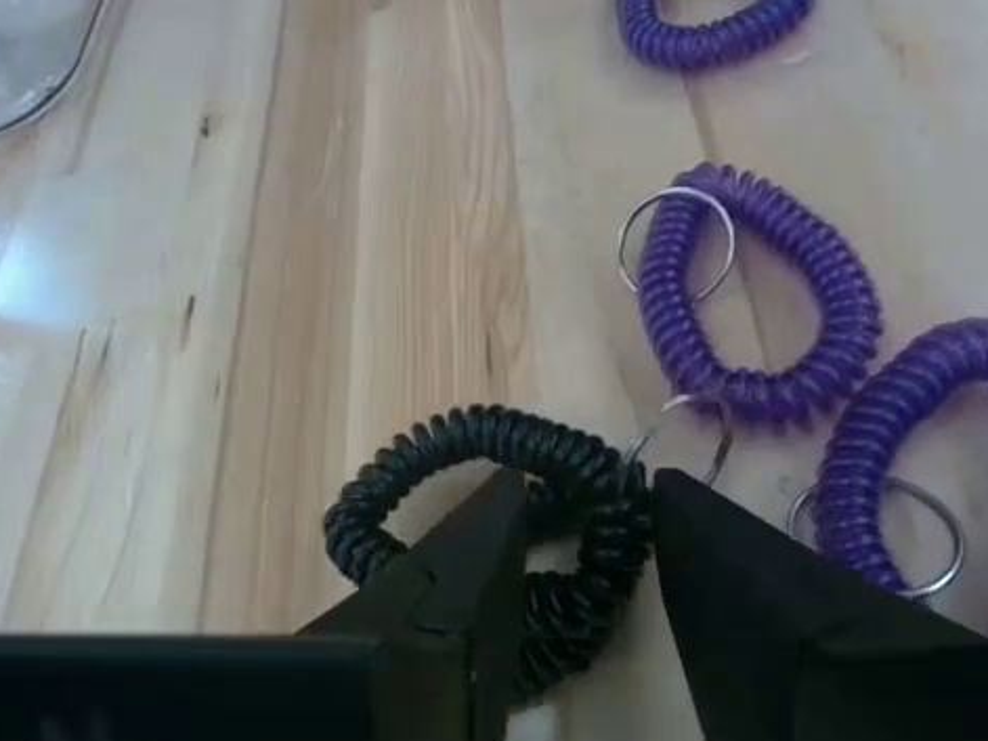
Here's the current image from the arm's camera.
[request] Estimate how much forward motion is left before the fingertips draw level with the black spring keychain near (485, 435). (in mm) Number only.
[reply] 11
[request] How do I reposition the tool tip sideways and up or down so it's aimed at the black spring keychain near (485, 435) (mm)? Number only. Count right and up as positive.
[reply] [-18, +7]
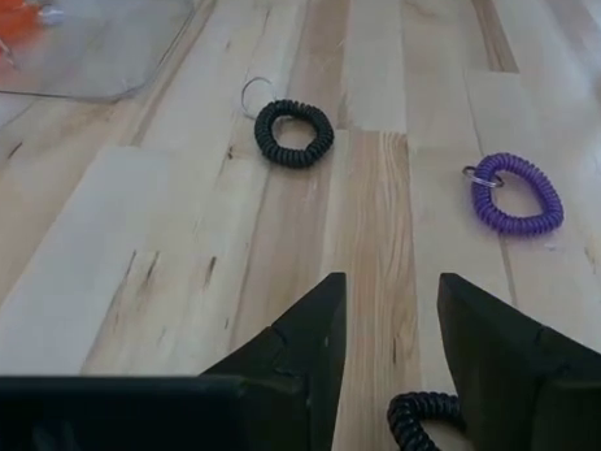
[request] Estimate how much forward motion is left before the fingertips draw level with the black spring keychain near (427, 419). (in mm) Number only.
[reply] 22
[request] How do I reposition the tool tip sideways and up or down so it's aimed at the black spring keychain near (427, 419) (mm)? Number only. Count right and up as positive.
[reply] [+15, -64]
